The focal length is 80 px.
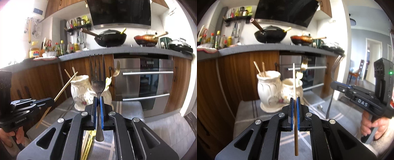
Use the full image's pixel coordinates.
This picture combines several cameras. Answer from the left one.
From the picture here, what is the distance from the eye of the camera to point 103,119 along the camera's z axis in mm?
74

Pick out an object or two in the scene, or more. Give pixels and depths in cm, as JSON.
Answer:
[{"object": "oven", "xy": [145, 83], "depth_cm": 53.1}, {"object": "steel fork", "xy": [98, 86], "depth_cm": 14.1}]

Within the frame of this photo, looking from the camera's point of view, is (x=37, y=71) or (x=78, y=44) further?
(x=78, y=44)

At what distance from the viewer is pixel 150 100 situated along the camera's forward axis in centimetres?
55.6

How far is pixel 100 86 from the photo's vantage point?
0.141m

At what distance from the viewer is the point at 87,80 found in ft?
0.974

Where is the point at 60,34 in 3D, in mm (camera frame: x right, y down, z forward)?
(-622, -773, 977)

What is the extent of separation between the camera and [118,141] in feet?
0.139

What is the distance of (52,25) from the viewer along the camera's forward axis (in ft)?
2.490

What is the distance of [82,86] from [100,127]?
20.2 centimetres

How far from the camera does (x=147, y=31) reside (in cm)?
80.6

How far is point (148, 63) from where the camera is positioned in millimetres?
480

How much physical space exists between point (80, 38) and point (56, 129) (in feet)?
3.916

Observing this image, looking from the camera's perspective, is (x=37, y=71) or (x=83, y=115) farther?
(x=37, y=71)

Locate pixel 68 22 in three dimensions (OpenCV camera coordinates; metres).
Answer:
(-0.454, -0.906, 0.859)

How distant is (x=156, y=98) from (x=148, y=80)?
0.212m

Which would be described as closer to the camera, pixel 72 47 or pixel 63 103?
pixel 63 103

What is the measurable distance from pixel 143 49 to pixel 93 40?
806 millimetres
